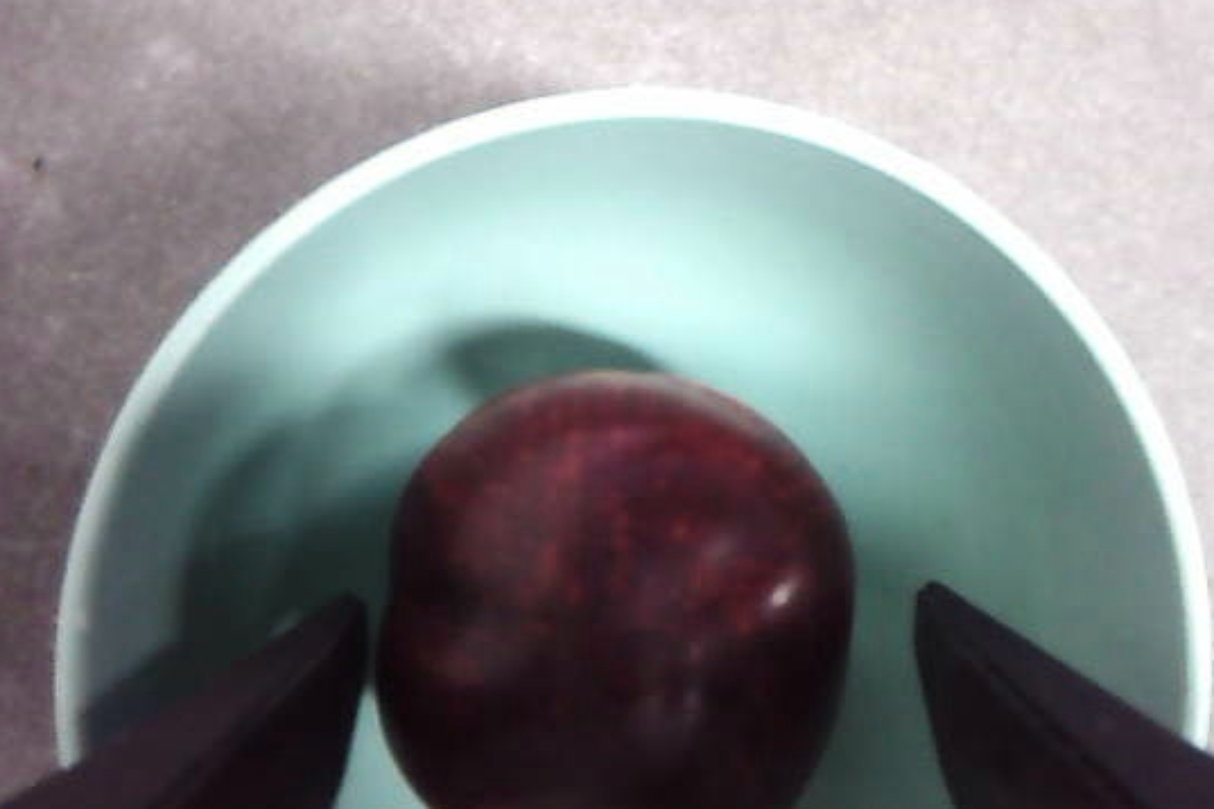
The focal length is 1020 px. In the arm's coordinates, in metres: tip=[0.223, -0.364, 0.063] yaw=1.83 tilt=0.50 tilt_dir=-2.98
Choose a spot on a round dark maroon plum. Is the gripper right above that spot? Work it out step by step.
Round dark maroon plum: pixel (613, 631)
Where the gripper would land: (653, 618)
Gap right in the picture ≈ -0.005 m
Gap up in the picture ≈ 0.000 m
Picture right, in the arm's axes = (cos(yaw), sin(yaw)) = (cos(1.83), sin(1.83)) = (-0.256, 0.967)
Picture up, in the arm's axes = (-sin(yaw), cos(yaw)) = (-0.967, -0.256)
Move = gap right × picture right + gap up × picture up = -0.005 × (-0.256, 0.967) + 0.000 × (-0.967, -0.256) = (0.001, -0.005) m
Goal = tip + move = (0.223, -0.364) + (0.001, -0.005) = (0.224, -0.369) m
Length of the move = √(0.001² + (-0.005)²) = 0.005 m
Lined up (within 0.02 m)? 0.005 < 0.02, so yes
